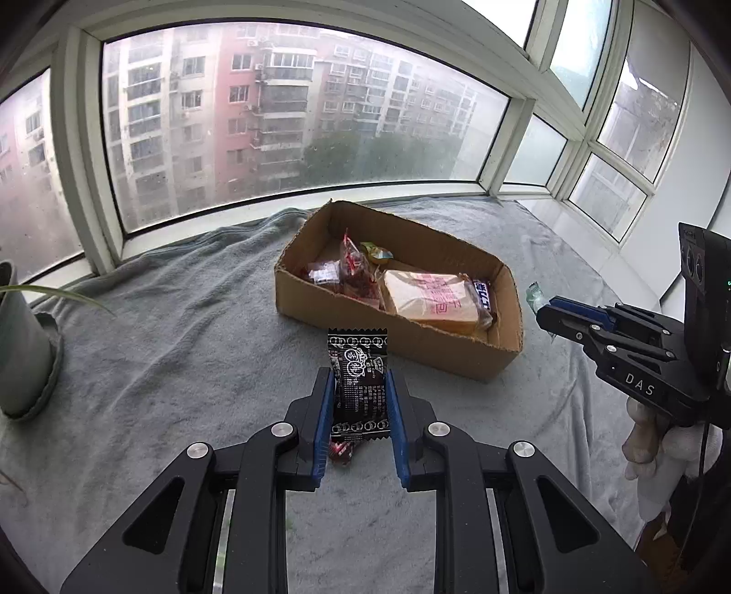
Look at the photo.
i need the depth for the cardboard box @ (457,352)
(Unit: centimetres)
24.9 cm
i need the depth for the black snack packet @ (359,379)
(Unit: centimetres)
11.8 cm
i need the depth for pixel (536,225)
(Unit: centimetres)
66.0 cm
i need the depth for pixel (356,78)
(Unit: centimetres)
32.8 cm
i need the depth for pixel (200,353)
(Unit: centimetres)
23.6 cm
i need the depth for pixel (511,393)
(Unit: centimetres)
27.5 cm
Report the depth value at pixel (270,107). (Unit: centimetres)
30.1 cm
